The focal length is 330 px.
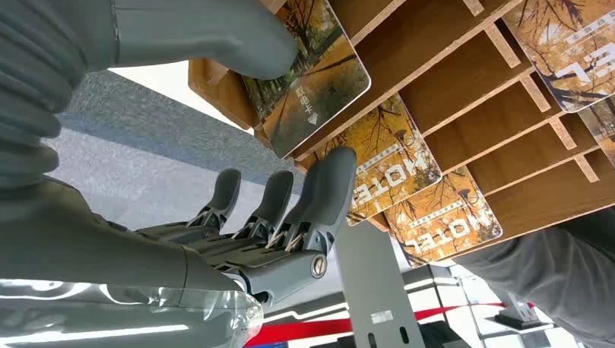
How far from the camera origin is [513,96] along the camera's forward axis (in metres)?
0.130

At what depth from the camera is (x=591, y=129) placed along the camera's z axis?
11.9 cm

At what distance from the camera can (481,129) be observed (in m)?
0.135

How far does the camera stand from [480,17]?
111 millimetres

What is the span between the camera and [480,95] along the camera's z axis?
123mm

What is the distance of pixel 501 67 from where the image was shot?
4.74 inches

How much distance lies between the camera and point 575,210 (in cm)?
13.3

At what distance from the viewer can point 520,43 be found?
115mm
